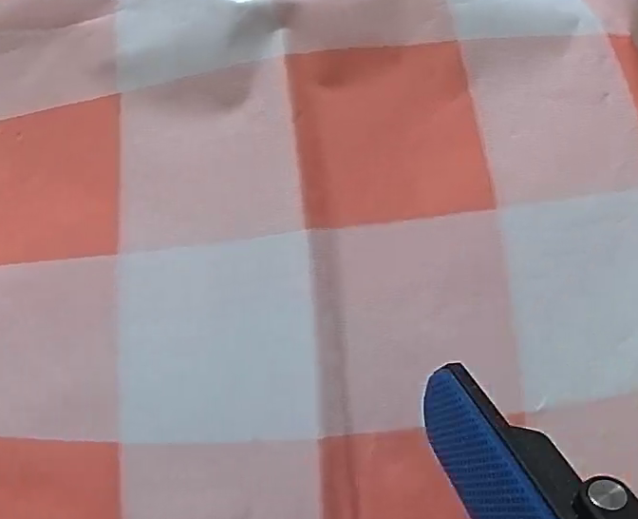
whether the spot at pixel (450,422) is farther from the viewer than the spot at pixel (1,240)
no
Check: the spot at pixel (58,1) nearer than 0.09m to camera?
no
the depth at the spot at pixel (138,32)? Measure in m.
0.18m
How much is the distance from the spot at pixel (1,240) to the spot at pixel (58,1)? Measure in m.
0.09m
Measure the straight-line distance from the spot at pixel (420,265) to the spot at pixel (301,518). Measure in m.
0.07m
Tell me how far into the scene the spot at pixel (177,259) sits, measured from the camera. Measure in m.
0.17m
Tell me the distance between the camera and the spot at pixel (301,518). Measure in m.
0.15m
